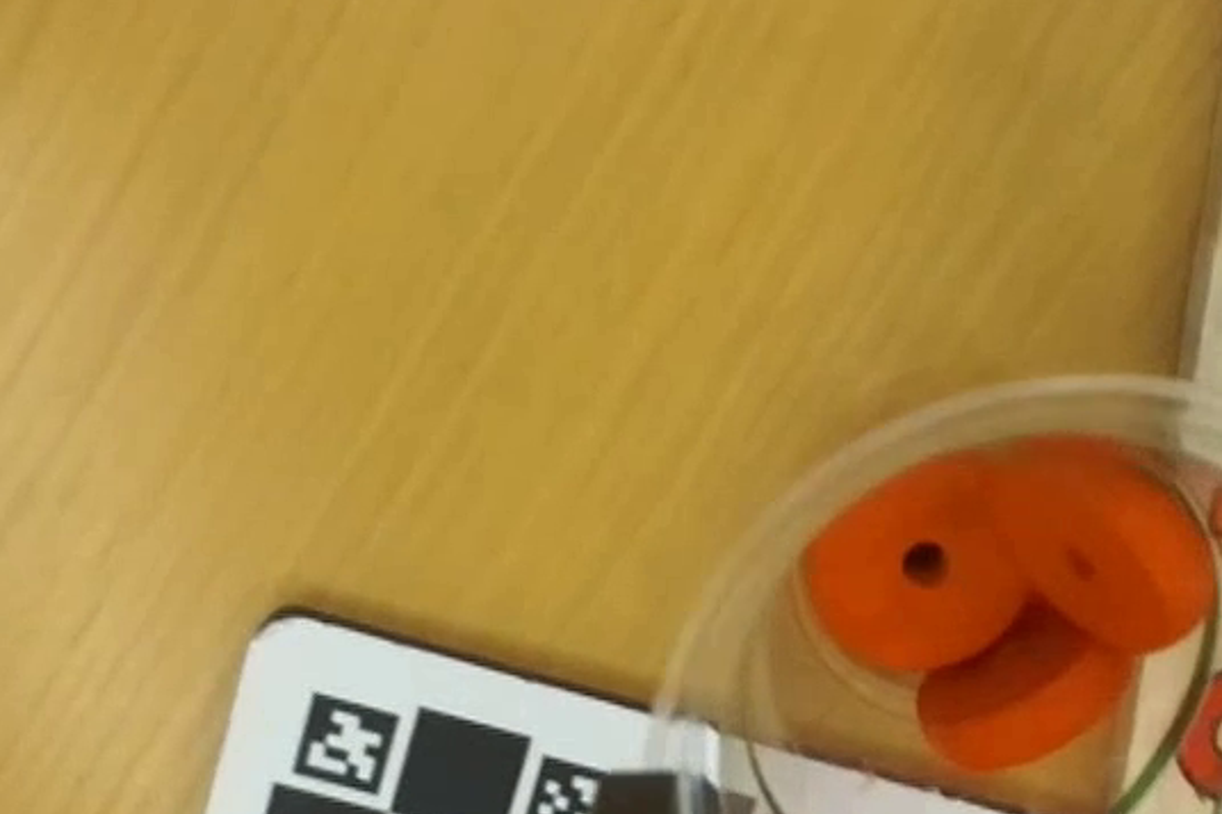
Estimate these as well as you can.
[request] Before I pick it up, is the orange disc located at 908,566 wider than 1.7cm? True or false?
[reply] true
